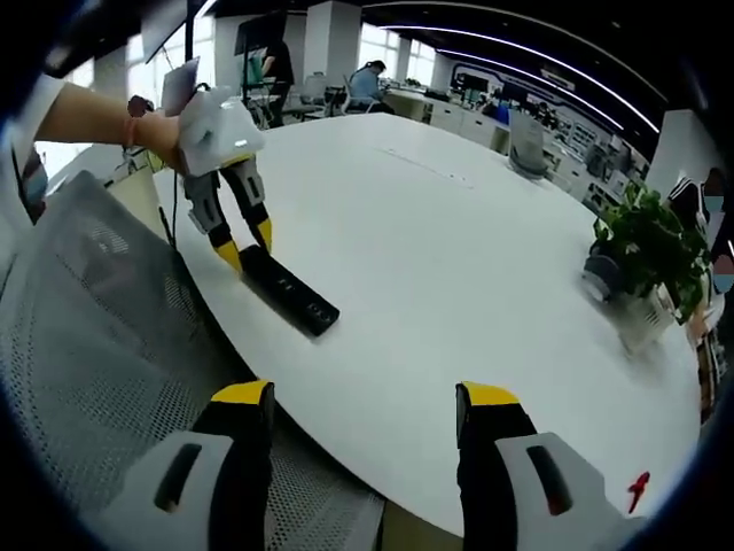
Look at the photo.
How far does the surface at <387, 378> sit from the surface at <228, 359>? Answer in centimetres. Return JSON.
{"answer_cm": 16.7}

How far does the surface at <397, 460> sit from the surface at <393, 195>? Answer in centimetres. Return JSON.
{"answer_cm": 42.8}

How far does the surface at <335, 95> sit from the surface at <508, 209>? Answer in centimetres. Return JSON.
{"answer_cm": 285.7}

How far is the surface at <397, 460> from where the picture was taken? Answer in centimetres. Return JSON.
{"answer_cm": 16.6}

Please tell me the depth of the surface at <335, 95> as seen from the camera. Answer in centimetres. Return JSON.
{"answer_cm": 234.0}

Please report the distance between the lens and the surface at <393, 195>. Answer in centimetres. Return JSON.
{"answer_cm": 45.0}

